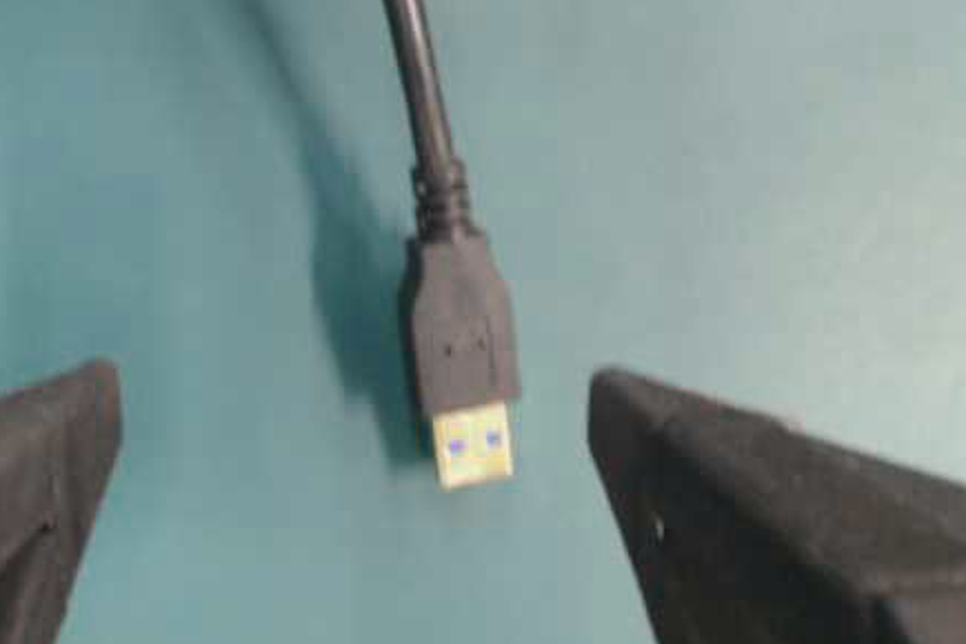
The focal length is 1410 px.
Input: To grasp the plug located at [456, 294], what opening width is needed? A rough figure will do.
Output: 16 millimeters
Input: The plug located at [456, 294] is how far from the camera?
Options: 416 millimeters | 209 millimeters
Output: 209 millimeters
